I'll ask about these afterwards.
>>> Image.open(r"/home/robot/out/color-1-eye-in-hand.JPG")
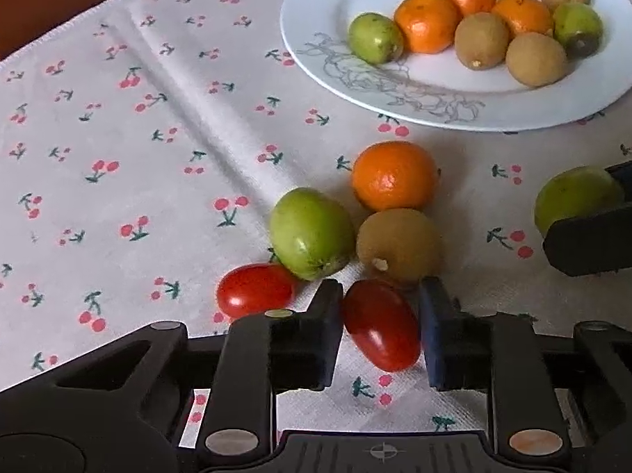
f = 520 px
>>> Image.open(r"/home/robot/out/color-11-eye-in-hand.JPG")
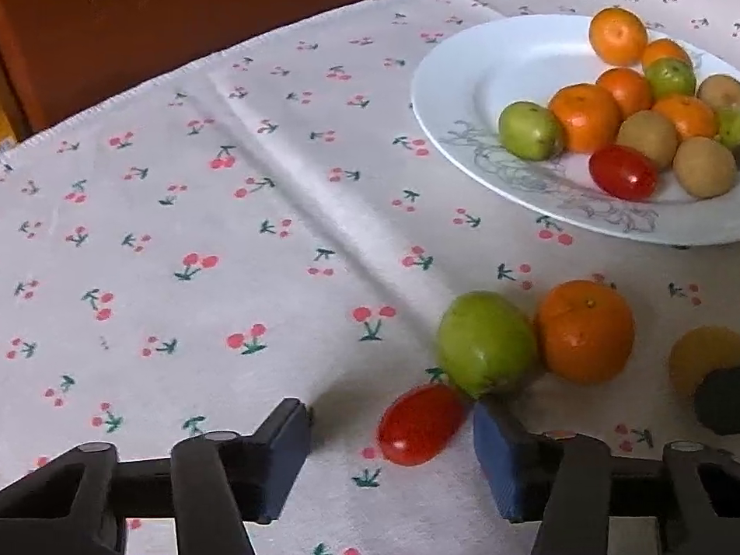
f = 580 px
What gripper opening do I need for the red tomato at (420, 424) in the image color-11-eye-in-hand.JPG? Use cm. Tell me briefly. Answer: Somewhere near 2.0 cm.
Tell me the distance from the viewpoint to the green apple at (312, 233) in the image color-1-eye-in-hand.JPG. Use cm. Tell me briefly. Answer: 17.1 cm, roughly.
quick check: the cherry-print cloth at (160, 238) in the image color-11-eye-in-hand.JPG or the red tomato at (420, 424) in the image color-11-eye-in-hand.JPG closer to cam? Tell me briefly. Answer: That would be the red tomato.
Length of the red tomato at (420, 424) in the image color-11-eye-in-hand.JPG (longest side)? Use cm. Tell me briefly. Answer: Around 2.9 cm, longest side.
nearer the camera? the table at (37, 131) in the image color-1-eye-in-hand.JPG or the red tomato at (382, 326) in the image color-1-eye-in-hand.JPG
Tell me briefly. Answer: The red tomato.
